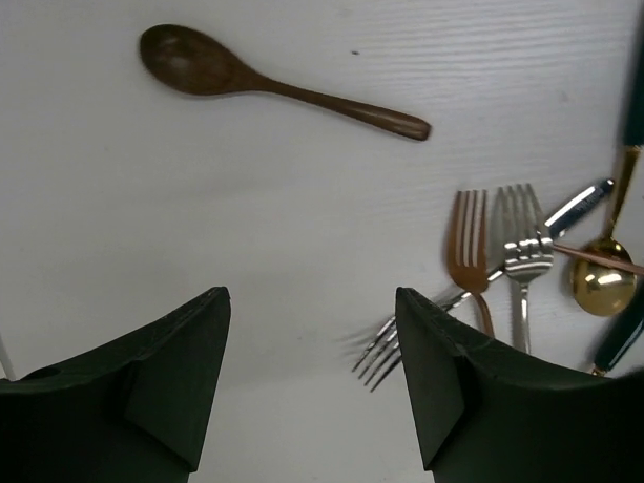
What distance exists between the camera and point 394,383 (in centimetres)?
27.5

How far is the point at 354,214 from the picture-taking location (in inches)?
9.76

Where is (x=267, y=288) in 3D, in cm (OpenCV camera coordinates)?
(-3.5, 3.0, 26.0)

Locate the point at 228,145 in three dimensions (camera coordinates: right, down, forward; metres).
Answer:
(-0.054, -0.055, 0.239)

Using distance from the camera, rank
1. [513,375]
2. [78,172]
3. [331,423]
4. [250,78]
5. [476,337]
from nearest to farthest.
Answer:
[513,375]
[476,337]
[250,78]
[78,172]
[331,423]

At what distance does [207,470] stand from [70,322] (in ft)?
0.469

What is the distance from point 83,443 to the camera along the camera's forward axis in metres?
0.063

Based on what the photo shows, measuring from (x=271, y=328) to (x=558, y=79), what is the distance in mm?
224

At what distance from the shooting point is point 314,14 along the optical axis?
0.222 metres

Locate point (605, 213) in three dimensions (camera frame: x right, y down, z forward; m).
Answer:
(0.171, -0.017, 0.245)

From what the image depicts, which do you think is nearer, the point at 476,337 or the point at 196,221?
the point at 476,337

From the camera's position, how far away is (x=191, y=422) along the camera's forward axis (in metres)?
0.110

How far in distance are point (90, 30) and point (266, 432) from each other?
271 mm

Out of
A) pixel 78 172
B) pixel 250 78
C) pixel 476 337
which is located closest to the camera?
pixel 476 337

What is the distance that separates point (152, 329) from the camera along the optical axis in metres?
0.103

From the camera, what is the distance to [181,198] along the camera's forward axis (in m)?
0.247

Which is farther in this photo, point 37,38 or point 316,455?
point 316,455

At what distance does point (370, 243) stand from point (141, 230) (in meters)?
0.141

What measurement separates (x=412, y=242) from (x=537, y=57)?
12.3cm

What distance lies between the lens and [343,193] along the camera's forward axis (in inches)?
9.65

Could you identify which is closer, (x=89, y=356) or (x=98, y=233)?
(x=89, y=356)

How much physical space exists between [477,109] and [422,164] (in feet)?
0.139

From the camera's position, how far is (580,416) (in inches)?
1.80
